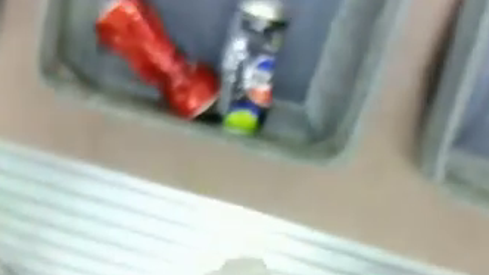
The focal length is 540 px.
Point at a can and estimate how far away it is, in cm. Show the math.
Position in the image: (259, 22)
Edges: (223, 57), (275, 68)
Apparent size = sqrt((275 - 223)^2 + (68 - 57)^2) = 53 px
True size: about 4.6 cm
Distance from the camera = focal length * true size / apparent size = 540 * 4.6 / 53 = 46.9 cm
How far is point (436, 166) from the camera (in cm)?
45.5
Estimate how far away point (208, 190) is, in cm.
56.4
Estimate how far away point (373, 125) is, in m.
0.522
